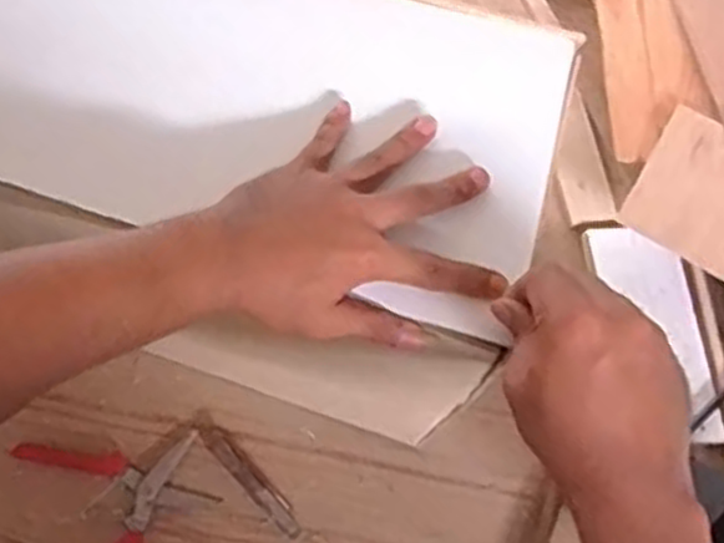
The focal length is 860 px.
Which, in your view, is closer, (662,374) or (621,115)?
(662,374)

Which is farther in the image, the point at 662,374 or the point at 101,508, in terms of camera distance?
the point at 101,508

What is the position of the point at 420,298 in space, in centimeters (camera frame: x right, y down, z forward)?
(3.2, 1.4, 50.7)

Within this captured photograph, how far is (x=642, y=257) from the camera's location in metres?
0.867

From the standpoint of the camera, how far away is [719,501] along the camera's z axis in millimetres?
635

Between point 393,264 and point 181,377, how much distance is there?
36.6cm

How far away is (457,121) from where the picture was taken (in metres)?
0.576

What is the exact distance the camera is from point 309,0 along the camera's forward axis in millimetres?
594

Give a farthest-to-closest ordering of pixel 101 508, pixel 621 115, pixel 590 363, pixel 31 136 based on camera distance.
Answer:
pixel 621 115, pixel 101 508, pixel 31 136, pixel 590 363

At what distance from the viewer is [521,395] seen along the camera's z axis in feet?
1.472

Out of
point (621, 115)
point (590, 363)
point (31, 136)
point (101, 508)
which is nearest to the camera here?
point (590, 363)

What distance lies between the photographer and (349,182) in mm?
520

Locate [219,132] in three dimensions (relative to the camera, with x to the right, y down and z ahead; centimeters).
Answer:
(-9.3, -9.1, 54.6)

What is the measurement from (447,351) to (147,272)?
0.632 feet

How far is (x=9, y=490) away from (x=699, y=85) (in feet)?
2.471

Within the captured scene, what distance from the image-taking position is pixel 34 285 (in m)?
0.381

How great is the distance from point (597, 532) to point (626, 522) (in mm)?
13

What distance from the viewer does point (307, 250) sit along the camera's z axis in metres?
0.470

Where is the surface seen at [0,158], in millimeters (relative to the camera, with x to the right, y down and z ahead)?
(-229, -71, 515)

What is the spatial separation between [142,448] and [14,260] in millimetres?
410

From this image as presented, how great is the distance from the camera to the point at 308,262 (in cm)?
47.1

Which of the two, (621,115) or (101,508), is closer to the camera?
(101,508)

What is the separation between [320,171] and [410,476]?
1.171 feet
